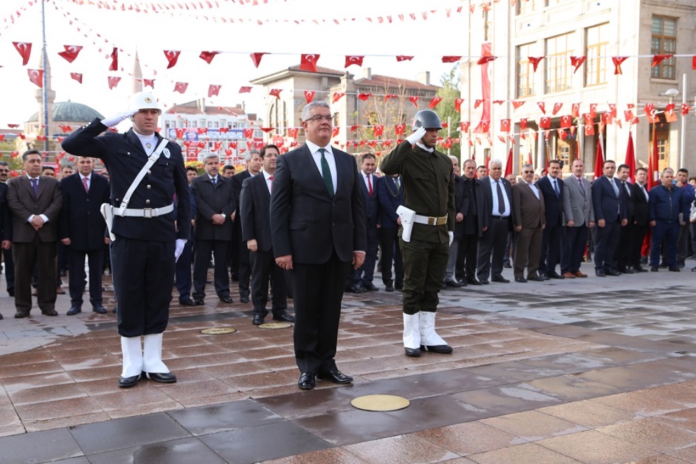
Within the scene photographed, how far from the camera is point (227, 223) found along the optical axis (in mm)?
10047

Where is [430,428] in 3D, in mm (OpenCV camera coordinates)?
(473, 1125, 3980)

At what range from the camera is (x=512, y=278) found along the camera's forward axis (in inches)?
510

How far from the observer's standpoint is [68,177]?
9.04m

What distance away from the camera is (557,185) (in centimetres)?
1267

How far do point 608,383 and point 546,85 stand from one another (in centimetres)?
3098

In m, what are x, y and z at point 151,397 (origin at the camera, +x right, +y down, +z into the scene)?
(-1.34, 1.13, 4.72)

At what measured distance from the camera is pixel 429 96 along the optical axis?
61.4 metres

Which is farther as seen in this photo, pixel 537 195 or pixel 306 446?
pixel 537 195

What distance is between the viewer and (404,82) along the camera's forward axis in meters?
64.1

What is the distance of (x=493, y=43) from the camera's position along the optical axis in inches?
1447

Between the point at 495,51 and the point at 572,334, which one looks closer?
the point at 572,334

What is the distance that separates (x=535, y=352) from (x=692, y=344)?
1541mm

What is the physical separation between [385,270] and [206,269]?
282 centimetres

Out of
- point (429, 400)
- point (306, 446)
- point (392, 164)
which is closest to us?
point (306, 446)

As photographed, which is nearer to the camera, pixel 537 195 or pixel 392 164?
pixel 392 164

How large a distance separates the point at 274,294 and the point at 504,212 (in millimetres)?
5339

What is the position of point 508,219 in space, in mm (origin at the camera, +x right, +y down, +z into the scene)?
(2790, -213, 12109)

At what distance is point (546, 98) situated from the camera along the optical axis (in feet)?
110

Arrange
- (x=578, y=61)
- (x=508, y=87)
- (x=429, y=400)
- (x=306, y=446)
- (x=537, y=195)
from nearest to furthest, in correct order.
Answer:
(x=306, y=446) → (x=429, y=400) → (x=537, y=195) → (x=578, y=61) → (x=508, y=87)

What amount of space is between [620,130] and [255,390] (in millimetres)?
28512

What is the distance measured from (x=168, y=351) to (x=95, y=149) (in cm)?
205

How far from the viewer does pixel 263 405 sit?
176 inches
